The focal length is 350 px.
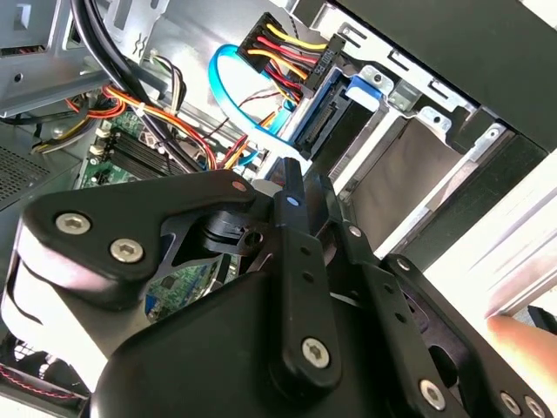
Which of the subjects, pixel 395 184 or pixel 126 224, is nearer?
pixel 126 224

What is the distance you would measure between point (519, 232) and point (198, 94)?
365 millimetres

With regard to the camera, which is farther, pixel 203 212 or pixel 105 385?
pixel 203 212

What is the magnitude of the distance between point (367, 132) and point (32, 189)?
0.29m

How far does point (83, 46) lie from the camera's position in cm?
24.5

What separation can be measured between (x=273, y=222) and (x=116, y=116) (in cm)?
28.8

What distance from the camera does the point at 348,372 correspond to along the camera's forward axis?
7.1 centimetres

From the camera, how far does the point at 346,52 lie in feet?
0.48

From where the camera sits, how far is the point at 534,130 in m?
0.15

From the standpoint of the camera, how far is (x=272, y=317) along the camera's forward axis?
7.3 cm

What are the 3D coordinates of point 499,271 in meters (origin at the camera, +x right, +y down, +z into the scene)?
(0.256, 0.074, 0.393)

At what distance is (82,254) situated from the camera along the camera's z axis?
64 mm

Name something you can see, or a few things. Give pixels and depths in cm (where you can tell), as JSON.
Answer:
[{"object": "blue data cable", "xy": [220, 92]}, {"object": "multicoloured power plug", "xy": [291, 51], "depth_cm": 15.0}]

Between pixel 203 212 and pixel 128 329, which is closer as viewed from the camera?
pixel 128 329

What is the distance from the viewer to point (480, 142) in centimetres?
16.2

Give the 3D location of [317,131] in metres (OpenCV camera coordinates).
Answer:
(0.021, -0.040, 0.182)

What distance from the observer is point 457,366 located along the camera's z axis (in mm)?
91

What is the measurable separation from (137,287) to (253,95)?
0.937 feet
